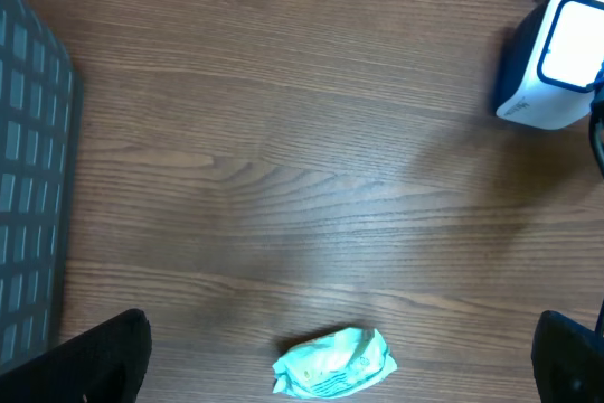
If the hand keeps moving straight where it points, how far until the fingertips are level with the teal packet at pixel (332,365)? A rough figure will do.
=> 173 millimeters.
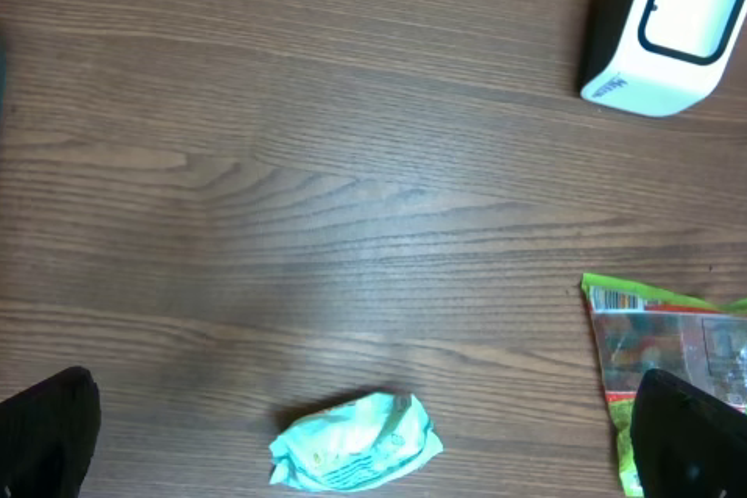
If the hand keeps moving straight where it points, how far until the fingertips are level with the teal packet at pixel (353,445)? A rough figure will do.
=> 173 millimeters.
